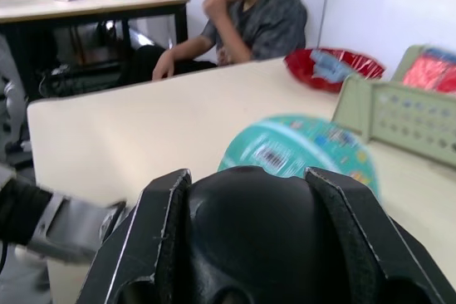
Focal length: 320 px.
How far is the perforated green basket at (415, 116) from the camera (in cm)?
53.0
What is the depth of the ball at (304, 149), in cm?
32.5
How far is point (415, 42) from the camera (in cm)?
80.2
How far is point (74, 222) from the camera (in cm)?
31.1
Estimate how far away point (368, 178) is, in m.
0.306
